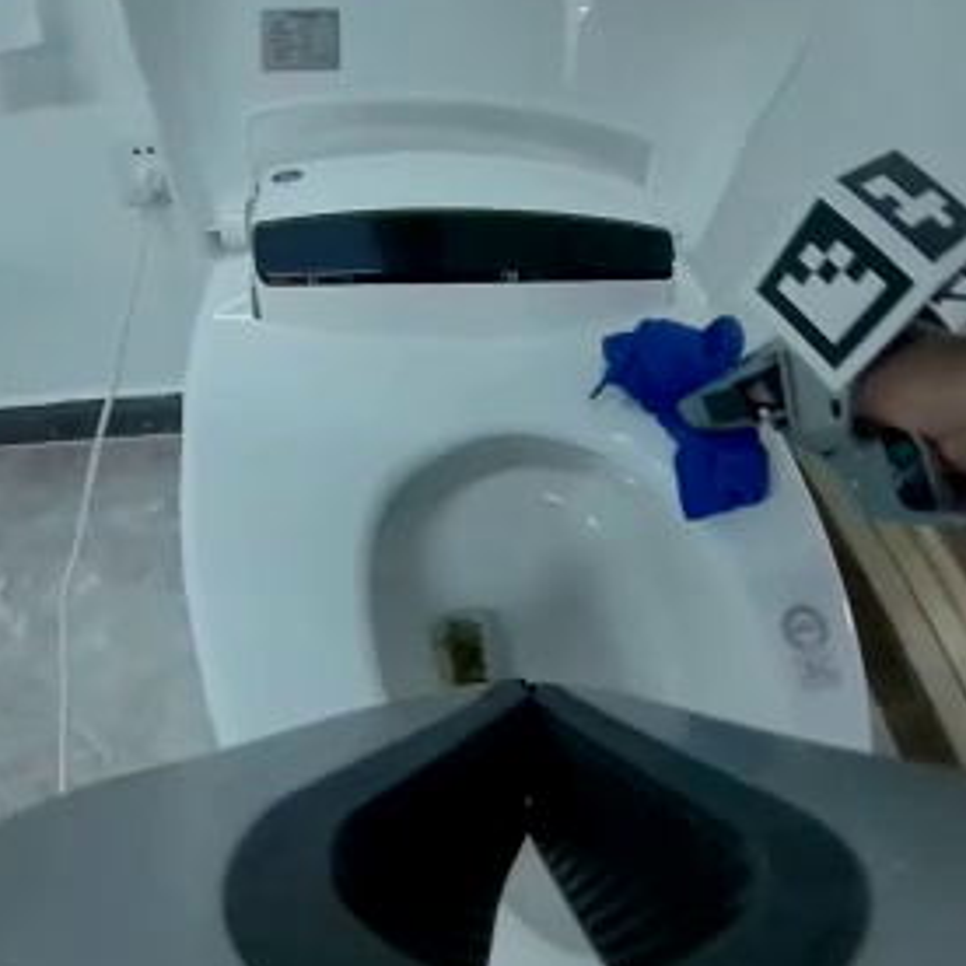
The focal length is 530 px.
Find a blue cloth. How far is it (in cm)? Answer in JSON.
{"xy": [656, 362], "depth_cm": 32.7}
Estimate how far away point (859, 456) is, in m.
0.23
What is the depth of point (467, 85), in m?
0.33
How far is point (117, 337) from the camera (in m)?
0.63
